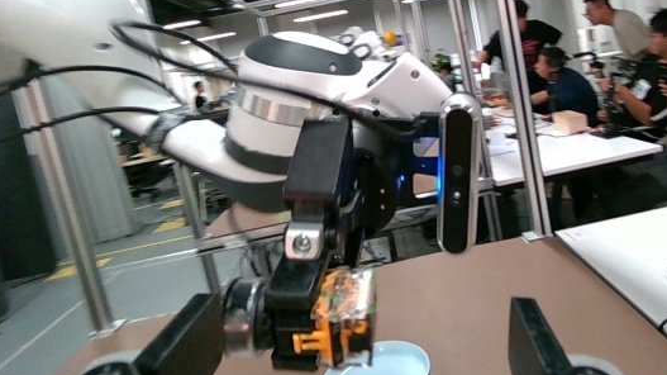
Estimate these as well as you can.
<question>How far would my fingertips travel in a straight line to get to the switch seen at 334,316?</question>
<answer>106 mm</answer>
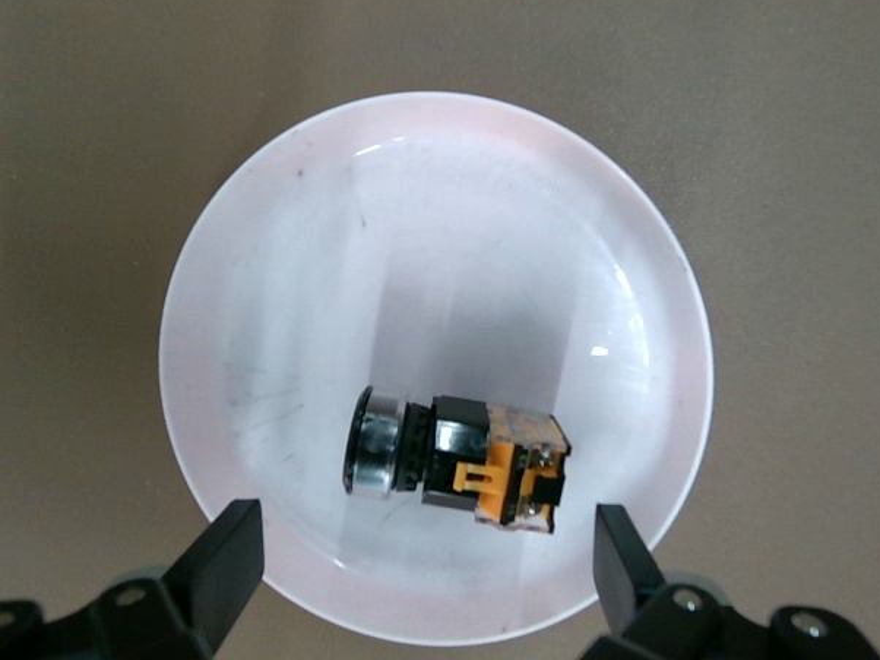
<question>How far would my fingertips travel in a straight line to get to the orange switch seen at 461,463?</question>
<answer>17 mm</answer>
